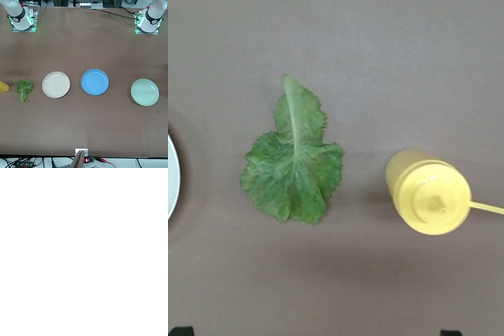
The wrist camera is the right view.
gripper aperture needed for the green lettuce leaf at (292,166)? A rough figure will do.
Around 11 cm, I'd say.
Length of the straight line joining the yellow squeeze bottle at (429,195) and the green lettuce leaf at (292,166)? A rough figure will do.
~20 cm
